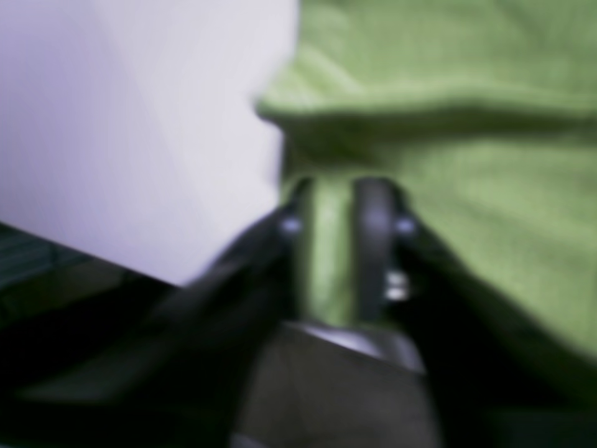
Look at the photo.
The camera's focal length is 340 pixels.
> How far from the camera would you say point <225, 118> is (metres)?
0.149 m.
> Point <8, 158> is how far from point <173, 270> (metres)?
0.117 m.
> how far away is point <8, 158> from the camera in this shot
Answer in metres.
0.208 m.
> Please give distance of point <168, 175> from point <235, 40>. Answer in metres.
0.068 m.
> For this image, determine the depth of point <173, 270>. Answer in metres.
0.183 m.
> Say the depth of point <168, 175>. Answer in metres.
0.167 m.
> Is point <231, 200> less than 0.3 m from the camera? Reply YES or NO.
YES.
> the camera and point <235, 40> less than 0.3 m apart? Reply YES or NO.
YES.
